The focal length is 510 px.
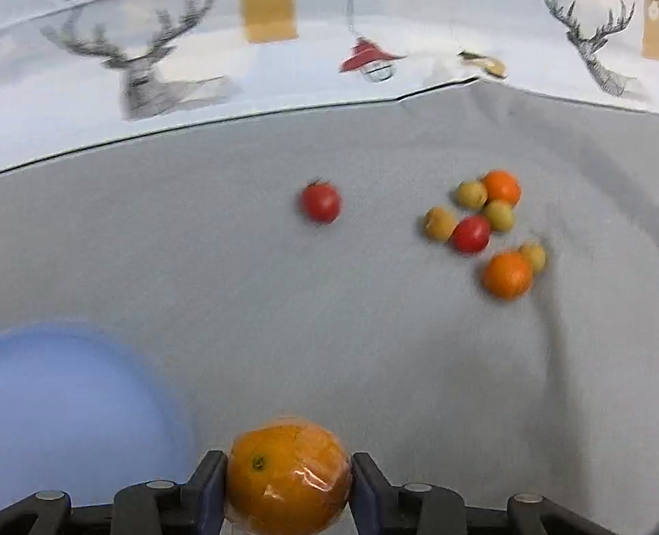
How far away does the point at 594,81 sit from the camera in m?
0.60

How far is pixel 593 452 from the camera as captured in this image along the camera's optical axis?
0.994 feet

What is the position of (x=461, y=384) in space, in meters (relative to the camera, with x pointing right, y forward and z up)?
(0.091, 0.330, -0.077)

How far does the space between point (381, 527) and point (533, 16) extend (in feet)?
2.27

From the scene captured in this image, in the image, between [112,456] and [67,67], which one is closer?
[112,456]

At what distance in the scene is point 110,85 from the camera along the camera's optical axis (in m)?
0.49

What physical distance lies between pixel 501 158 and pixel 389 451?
1.008ft

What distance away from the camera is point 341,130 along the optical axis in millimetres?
471

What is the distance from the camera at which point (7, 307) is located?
328 mm

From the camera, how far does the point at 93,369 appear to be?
295 mm

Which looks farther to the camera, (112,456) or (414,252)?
(414,252)

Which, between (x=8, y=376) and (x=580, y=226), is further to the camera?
(x=580, y=226)

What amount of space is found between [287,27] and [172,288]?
0.36 metres

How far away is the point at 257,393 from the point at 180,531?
22.9 centimetres

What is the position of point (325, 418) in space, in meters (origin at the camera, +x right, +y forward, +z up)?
(-0.002, 0.308, -0.094)

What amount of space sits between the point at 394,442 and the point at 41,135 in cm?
43.3

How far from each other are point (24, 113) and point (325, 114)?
0.32 metres

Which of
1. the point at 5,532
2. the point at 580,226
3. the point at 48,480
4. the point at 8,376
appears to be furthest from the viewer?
the point at 580,226

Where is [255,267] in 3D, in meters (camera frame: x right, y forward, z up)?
(-0.054, 0.371, 0.001)

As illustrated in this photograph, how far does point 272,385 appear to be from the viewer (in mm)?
317

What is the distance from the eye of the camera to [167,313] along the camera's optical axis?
0.34 meters

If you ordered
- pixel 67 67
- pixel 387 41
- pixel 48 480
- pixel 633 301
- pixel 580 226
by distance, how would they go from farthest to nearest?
1. pixel 387 41
2. pixel 67 67
3. pixel 580 226
4. pixel 633 301
5. pixel 48 480

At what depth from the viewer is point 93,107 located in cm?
46.7
